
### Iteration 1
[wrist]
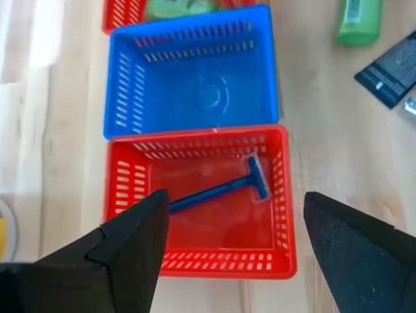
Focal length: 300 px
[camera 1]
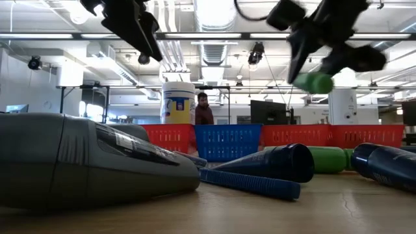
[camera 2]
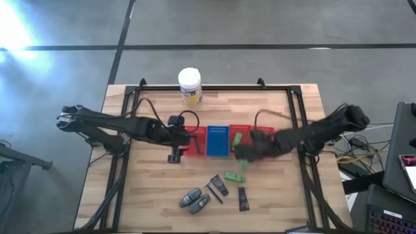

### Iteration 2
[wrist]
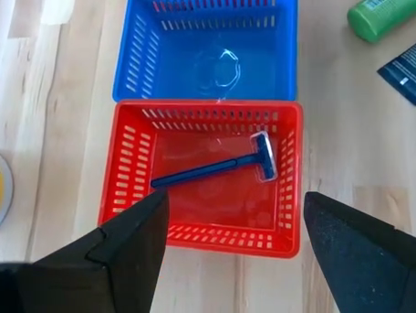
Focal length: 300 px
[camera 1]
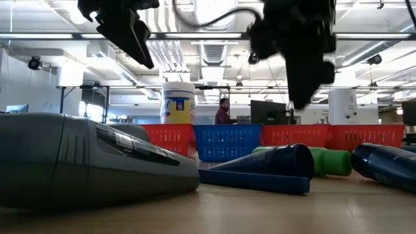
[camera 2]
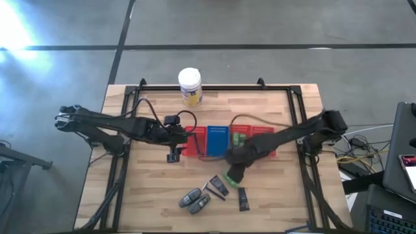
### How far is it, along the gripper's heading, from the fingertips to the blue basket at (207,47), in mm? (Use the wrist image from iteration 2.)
About 233 millimeters along the axis.

